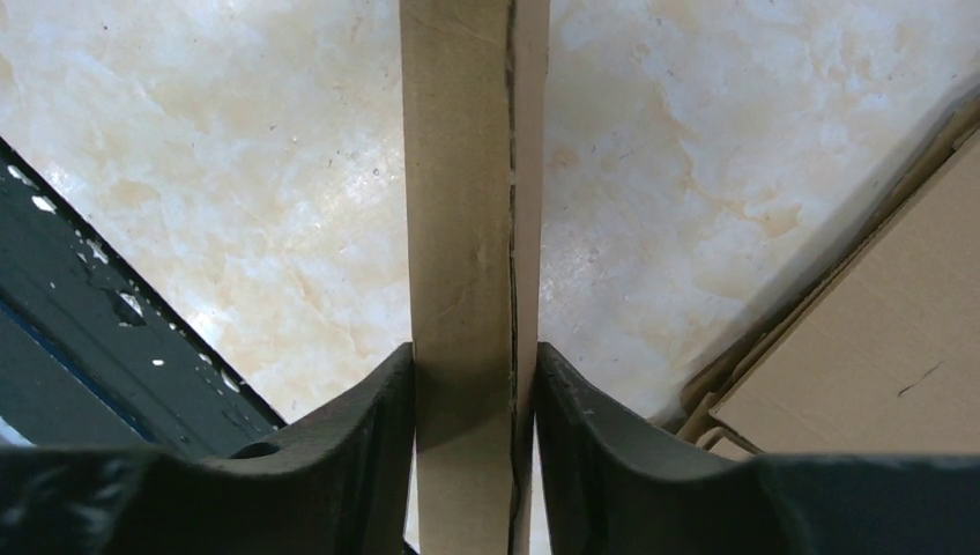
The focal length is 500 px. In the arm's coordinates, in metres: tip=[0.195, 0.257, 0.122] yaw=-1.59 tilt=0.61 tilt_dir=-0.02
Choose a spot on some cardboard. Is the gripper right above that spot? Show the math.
Cardboard: pixel (474, 41)
Where the gripper would land: (477, 349)
Error right in the image ≈ 0.000 m
Error up in the image ≈ 0.080 m
Image right, in the arm's axes = (cos(yaw), sin(yaw)) = (cos(-1.59), sin(-1.59)) = (-0.019, -1.000)
Image up, in the arm's axes = (-sin(yaw), cos(yaw)) = (1.000, -0.019)
Move = error right × image right + error up × image up = 0.000 × (-0.019, -1.000) + 0.080 × (1.000, -0.019) = (0.080, -0.002) m
Goal = tip + move = (0.195, 0.257) + (0.080, -0.002) = (0.275, 0.255) m
Length of the move = √(0.080² + (-0.002)²) = 0.080 m
Lined up (within 0.02 m)? 0.080 ≥ 0.02, so no
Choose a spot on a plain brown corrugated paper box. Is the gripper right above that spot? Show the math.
Plain brown corrugated paper box: pixel (862, 386)
Where the gripper would land: (477, 349)
Error right in the image ≈ 0.182 m
Error up in the image ≈ -0.049 m
Image right, in the arm's axes = (cos(yaw), sin(yaw)) = (cos(-1.59), sin(-1.59)) = (-0.019, -1.000)
Image up, in the arm's axes = (-sin(yaw), cos(yaw)) = (1.000, -0.019)
Move = error right × image right + error up × image up = 0.182 × (-0.019, -1.000) + (-0.049) × (1.000, -0.019) = (-0.052, -0.181) m
Goal = tip + move = (0.195, 0.257) + (-0.052, -0.181) = (0.143, 0.076) m
Length of the move = √((-0.052)² + (-0.181)²) = 0.188 m
Lined up (within 0.02 m)? 0.188 ≥ 0.02, so no
